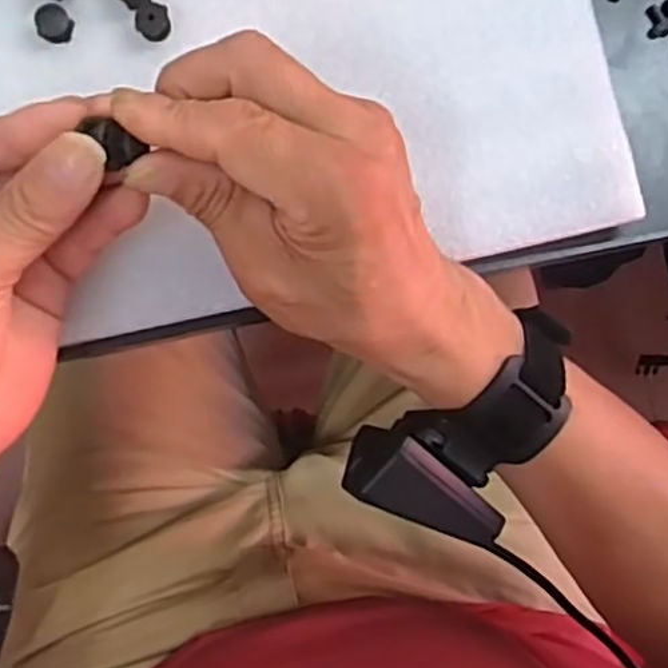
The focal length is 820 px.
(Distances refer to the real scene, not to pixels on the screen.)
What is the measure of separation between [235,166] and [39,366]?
11.7 centimetres

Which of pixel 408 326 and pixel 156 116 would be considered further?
pixel 408 326

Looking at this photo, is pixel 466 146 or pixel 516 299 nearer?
pixel 466 146

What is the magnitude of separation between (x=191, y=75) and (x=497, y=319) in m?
0.146

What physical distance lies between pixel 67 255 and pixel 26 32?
0.105m

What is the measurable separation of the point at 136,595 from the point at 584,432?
0.876 ft

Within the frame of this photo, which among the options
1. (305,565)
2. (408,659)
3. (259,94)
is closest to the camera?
(259,94)

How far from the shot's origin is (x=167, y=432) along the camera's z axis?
496mm

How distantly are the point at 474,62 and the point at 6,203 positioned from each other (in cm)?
20.0

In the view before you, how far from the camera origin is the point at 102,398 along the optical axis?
1.616 feet

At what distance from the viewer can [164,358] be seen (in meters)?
0.514

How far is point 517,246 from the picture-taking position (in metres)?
0.349

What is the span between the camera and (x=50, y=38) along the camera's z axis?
341 mm

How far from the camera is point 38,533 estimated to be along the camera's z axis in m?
0.485

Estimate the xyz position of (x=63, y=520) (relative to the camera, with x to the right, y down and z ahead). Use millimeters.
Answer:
(-154, 107, 474)

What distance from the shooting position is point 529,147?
1.141 feet

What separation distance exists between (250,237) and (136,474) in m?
0.252

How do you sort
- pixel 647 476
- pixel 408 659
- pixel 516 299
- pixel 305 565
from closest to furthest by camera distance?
pixel 647 476
pixel 408 659
pixel 305 565
pixel 516 299

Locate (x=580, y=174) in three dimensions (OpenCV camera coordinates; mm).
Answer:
(106, -69, 349)

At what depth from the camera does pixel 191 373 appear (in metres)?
0.520

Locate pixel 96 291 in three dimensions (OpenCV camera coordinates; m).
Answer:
(-0.092, -0.016, 0.326)

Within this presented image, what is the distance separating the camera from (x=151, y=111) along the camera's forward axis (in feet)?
0.844

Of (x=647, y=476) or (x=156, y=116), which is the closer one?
(x=156, y=116)
